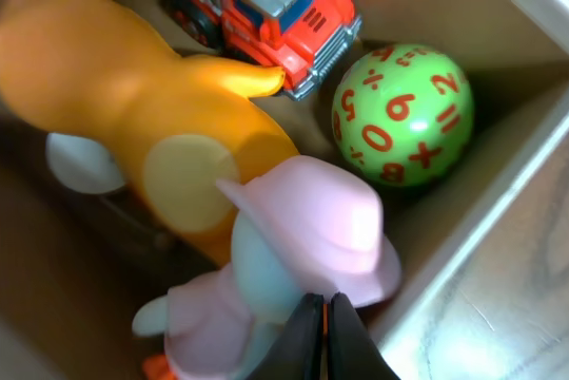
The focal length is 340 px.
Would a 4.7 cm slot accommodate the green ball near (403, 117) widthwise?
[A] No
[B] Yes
A
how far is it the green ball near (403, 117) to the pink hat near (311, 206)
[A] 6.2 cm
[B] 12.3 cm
A
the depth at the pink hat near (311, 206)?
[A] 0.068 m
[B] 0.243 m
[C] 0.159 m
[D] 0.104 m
D
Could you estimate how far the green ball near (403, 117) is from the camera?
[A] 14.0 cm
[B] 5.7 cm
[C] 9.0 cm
A
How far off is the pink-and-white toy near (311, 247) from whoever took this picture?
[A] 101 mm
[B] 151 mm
A
